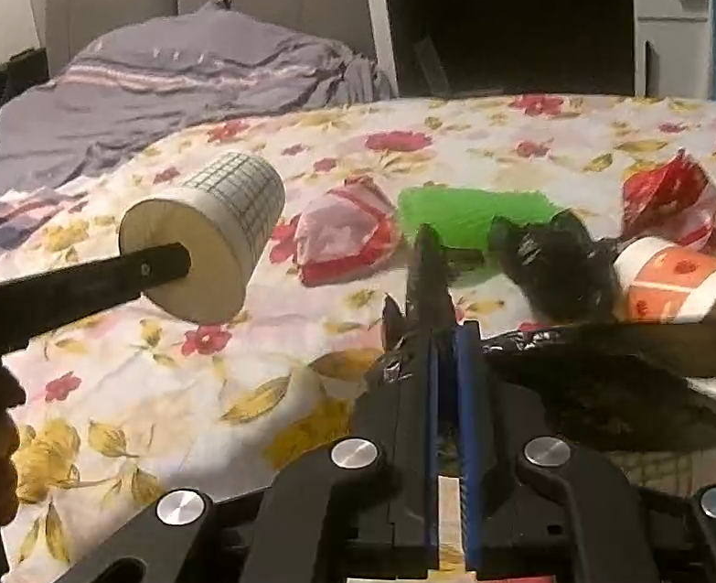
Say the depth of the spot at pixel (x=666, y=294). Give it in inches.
roughly 9.6 inches

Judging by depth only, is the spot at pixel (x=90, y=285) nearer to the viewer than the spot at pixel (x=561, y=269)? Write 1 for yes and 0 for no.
1

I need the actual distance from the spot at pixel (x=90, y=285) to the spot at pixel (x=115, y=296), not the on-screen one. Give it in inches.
roughly 0.7 inches

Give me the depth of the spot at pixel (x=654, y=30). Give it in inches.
roughly 45.2 inches

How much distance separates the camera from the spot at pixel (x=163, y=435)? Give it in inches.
roughly 12.1 inches

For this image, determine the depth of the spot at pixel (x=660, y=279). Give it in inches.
roughly 9.9 inches

